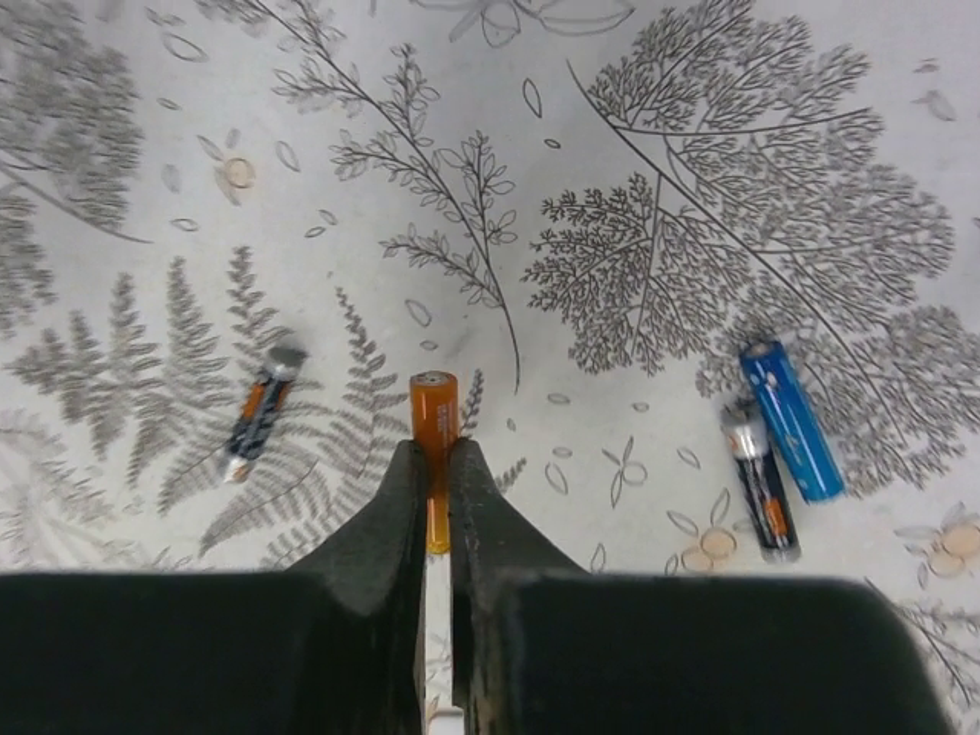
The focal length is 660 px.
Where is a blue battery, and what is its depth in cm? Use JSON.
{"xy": [764, 363], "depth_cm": 15.7}
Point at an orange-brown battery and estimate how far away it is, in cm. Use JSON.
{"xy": [435, 409], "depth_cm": 13.9}
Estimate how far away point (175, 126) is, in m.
0.170
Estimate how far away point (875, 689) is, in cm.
3.0
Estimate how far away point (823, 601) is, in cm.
3.3
